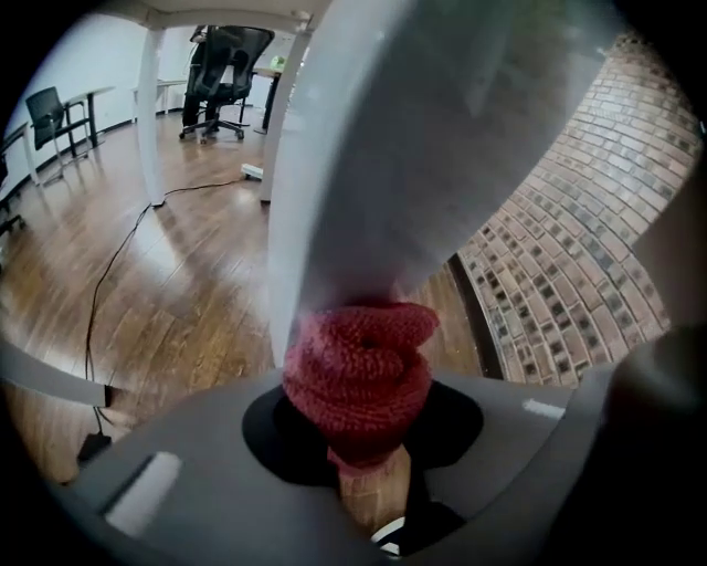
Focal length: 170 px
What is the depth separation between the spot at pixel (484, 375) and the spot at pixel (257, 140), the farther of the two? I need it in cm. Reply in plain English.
Something like 69.6 centimeters.
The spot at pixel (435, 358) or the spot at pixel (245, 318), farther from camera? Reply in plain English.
The spot at pixel (435, 358) is further away.
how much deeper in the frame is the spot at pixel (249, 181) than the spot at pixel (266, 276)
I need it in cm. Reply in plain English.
The spot at pixel (249, 181) is farther by 27.5 centimeters.
